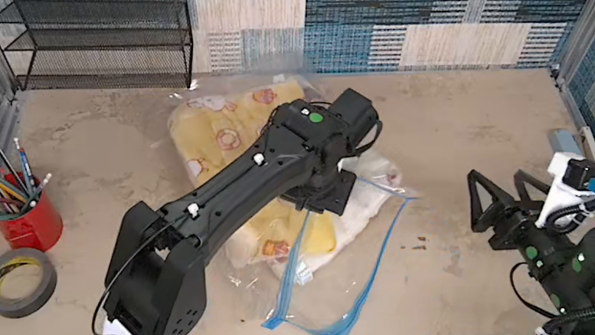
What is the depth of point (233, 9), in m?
1.141
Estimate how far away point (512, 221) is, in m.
0.690
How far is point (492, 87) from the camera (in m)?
1.220
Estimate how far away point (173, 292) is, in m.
0.537
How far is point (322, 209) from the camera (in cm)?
83.1
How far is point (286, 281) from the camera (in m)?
0.831
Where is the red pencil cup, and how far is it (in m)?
(45, 227), 0.975 m
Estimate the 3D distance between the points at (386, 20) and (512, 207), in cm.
57.3
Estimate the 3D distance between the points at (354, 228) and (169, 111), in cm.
40.8
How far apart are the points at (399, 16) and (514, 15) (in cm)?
23.0
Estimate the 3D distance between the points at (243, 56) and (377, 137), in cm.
52.2
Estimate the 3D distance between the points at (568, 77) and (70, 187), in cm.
105.0
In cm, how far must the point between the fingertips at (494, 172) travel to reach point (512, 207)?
9.9
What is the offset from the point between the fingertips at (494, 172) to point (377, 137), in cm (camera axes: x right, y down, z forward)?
-15.8, -4.8, -0.7
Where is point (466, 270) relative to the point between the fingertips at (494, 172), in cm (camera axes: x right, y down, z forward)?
2.0, 17.1, 16.5
